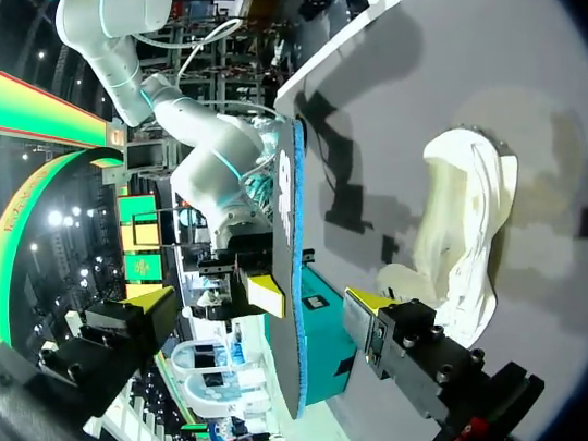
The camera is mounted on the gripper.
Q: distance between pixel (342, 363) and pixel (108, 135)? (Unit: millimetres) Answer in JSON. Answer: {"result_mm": 6895}
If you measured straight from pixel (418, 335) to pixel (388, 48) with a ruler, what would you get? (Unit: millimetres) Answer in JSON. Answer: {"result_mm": 432}
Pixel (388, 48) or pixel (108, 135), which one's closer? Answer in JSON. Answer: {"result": "pixel (388, 48)"}
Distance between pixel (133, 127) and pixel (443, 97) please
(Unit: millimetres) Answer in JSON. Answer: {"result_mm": 2383}
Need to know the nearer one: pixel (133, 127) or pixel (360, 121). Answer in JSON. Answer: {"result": "pixel (360, 121)"}
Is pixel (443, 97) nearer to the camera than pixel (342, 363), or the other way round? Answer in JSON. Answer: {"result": "pixel (443, 97)"}
